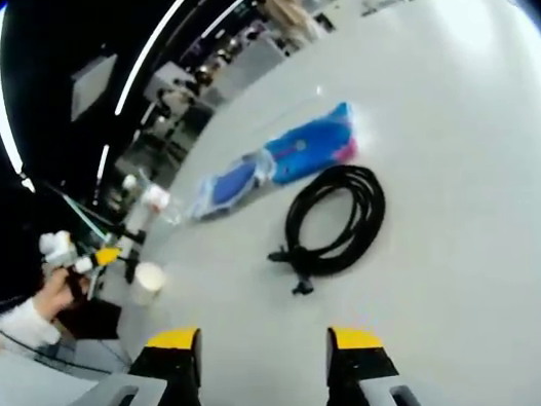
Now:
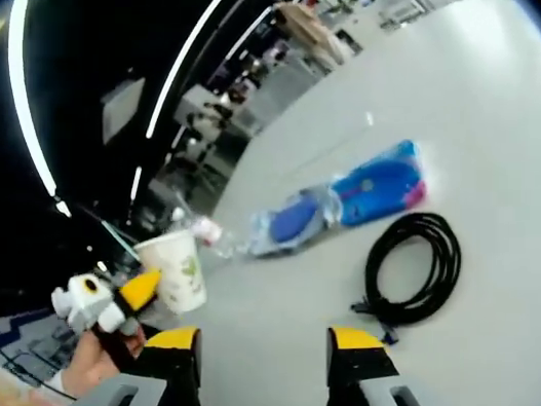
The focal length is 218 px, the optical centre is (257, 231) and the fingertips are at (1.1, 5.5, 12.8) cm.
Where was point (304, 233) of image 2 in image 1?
[240, 193]
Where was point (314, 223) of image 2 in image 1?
[249, 183]
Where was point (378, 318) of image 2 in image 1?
[293, 266]
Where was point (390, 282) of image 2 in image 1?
[310, 231]
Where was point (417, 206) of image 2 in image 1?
[345, 160]
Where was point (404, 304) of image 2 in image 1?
[321, 252]
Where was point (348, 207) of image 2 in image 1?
[281, 165]
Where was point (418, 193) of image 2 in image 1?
[348, 150]
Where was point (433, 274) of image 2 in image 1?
[353, 221]
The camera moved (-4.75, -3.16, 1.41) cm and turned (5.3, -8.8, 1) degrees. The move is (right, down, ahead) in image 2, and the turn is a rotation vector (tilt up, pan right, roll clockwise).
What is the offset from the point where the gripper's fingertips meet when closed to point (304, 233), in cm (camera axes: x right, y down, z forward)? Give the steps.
Match in image 1: (240, 193)
Lens distortion: small
Without the rotation = (240, 193) rotated by (-5.3, 8.8, -1) degrees = (273, 214)
Shift in x = 273 − 304 = -31 px
Pixels from centre = 273 − 257 = 16 px
Depth = (focal length × move right − pixels from centre × move ahead) ÷ shift = (218 × (-4.75) − 16 × 1.41) ÷ (-31) = (-1035.5 − 22.56) ÷ (-31) = -1058.06 ÷ (-31) = 34.1 cm
Right of the camera = (x − centre x) × depth ÷ focal length = (304 − 257) × 34.1 ÷ 218 = 7.4 cm
Down from the camera = (y − centre y) × depth ÷ focal length = (233 − 231) × 34.1 ÷ 218 = 0.3 cm
From the fingertips = (right, down, depth) − fingertips = (7.4, 0.3, 34.1) − (1.1, 5.5, 12.8) = (6.3, -5.2, 21.3) cm
Between the fingers? no
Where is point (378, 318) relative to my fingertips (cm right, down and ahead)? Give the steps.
Match in image 1: (293, 266)
Lens distortion: too large to triangulate
Depth by eye ≈ 16.4 cm
Right of the camera ≈ 10.9 cm
Down from the camera ≈ 7.8 cm
From the fingertips = (right, down, depth) − fingertips = (10.9, 7.8, 16.4) − (1.1, 5.5, 12.8) = (9.8, 2.3, 3.6) cm
Between the fingers? no
